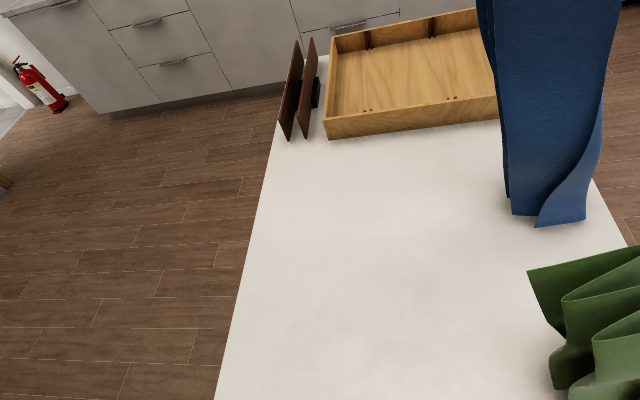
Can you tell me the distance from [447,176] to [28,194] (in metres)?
2.932

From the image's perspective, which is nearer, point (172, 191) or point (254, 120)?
point (172, 191)

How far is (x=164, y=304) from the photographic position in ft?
5.208

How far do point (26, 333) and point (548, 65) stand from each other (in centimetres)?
230.8

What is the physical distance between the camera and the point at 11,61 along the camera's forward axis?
9.923ft

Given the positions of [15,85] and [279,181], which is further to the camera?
[15,85]

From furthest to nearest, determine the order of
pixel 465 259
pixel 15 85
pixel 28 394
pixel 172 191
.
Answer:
pixel 15 85 → pixel 172 191 → pixel 28 394 → pixel 465 259

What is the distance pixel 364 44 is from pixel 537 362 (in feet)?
2.793

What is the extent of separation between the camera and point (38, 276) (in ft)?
6.245

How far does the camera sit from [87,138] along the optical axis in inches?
106.10

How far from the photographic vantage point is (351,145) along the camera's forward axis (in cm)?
76.6

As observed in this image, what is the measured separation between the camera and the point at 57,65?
2316 millimetres

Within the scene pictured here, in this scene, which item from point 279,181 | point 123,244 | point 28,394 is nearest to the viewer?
point 279,181

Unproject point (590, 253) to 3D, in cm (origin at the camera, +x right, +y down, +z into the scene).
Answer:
(40.4, 8.0, 50.5)

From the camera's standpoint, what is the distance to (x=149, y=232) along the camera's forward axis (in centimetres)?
189.5

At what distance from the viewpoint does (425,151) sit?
2.302ft

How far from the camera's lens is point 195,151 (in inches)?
88.21

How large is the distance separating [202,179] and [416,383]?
184.3 centimetres

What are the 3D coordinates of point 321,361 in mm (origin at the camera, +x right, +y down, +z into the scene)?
(2, 242, 507)

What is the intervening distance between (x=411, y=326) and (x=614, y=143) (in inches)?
63.46

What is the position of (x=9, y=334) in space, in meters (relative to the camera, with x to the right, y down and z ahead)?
(-1.568, 0.679, 1.707)

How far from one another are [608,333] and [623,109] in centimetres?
190.6

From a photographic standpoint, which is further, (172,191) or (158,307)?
(172,191)
